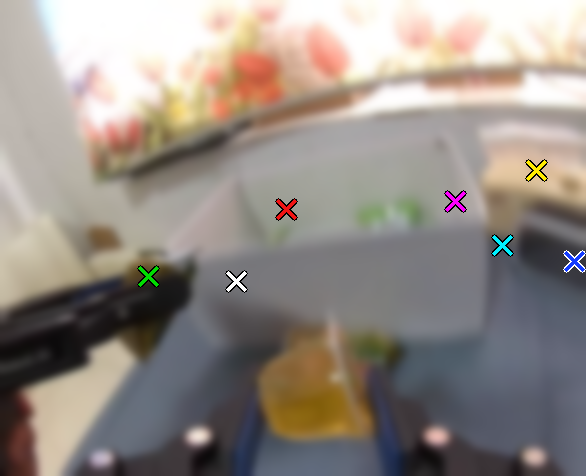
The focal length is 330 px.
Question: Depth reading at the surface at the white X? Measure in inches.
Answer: About 10.9 inches.

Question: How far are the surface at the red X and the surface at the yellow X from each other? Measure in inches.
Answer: ~13.0 inches

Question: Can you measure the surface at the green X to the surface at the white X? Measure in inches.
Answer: Around 4.7 inches.

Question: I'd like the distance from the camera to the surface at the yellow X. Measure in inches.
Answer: Roughly 11.4 inches from the viewpoint.

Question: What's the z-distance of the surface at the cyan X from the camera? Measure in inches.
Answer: The surface at the cyan X sits about 12.9 inches away.

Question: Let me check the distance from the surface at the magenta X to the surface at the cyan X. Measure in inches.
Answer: roughly 3.0 inches

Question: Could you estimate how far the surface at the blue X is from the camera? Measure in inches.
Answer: Looks like 8.7 inches.

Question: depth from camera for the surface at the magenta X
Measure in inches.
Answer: Roughly 14.1 inches.

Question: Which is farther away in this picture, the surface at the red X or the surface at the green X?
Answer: The surface at the red X is the farther one.

